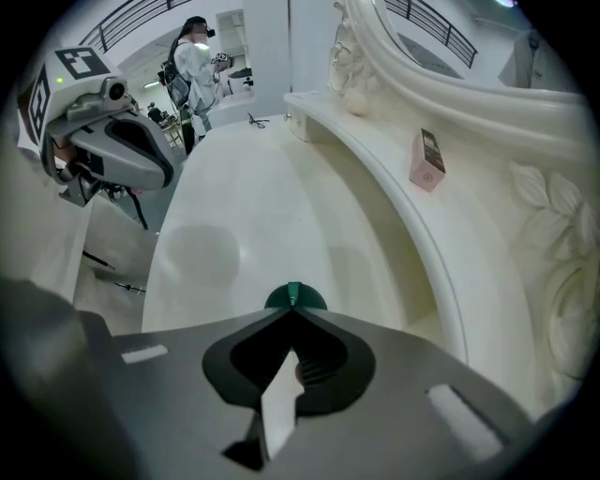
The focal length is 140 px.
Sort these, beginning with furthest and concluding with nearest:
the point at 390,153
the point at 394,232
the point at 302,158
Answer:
the point at 302,158
the point at 394,232
the point at 390,153

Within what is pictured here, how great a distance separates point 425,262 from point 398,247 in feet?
0.357

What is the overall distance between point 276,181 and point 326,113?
137mm

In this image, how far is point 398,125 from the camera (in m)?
0.152

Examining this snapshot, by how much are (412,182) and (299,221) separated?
0.429 ft

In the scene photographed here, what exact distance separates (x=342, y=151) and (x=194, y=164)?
1.161 ft

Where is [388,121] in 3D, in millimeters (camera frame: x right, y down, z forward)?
(147, -185, 165)

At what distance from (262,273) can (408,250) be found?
0.186m

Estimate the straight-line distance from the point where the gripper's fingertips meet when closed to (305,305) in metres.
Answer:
0.022

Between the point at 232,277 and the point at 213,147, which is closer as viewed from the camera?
the point at 232,277

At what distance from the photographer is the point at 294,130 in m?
0.312

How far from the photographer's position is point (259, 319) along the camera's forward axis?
0.085 metres

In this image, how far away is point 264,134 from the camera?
0.340m

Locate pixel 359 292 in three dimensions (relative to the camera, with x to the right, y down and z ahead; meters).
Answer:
(0.066, 0.059, 0.136)

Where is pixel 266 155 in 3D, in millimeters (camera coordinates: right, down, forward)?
(-64, -175, 275)

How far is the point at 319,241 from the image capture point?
168 millimetres

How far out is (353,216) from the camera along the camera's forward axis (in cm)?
18.7

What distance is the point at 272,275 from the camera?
0.487ft

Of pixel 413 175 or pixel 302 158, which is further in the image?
pixel 302 158

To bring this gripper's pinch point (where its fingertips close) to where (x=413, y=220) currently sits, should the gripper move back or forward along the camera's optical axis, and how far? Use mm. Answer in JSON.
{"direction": "back", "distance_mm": 31}

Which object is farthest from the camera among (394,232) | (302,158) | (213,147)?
(213,147)

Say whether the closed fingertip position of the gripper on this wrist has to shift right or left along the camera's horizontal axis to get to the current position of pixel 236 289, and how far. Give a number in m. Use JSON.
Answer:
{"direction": "left", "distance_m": 0.058}

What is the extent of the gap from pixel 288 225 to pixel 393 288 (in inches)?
5.78

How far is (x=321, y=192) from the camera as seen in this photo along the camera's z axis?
21.1cm

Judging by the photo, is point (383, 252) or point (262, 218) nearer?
point (383, 252)

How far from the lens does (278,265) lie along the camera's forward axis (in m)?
0.154

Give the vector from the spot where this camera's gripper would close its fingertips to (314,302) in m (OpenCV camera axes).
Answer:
(0.023, 0.008, 0.018)
